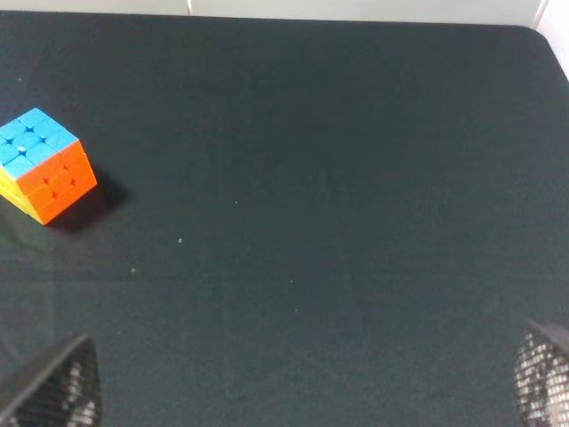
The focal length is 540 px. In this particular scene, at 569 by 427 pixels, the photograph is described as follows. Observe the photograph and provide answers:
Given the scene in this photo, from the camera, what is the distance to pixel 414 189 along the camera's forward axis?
1.602 feet

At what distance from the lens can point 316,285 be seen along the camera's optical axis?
419mm

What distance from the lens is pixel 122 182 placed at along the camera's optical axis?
471mm

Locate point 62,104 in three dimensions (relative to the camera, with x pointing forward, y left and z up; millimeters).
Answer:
(529, 217, 106)

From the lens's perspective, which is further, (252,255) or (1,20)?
(1,20)

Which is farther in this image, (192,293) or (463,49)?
(463,49)

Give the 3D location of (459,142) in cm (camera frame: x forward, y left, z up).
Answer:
(53.1, -16.8, 7.0)

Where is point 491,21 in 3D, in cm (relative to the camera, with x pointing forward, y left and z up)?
(65.7, -24.6, 23.1)

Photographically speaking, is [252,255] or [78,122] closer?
[252,255]

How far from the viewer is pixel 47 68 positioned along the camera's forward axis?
563 mm

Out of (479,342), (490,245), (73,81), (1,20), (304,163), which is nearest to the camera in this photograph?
(479,342)

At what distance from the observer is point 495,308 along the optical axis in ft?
1.364

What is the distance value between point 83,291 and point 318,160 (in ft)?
0.763

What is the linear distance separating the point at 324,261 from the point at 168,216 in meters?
0.135

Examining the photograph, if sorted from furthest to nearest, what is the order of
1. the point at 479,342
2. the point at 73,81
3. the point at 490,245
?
the point at 73,81 → the point at 490,245 → the point at 479,342

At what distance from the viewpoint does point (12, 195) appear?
1.415 feet

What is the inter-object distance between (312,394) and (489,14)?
0.509 metres

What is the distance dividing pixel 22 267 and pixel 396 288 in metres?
0.285

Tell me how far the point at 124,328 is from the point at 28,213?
135 mm

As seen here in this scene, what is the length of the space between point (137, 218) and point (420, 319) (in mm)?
239

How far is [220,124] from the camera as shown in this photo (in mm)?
526

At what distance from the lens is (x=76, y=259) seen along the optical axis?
0.420 metres

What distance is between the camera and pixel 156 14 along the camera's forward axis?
63.8 cm
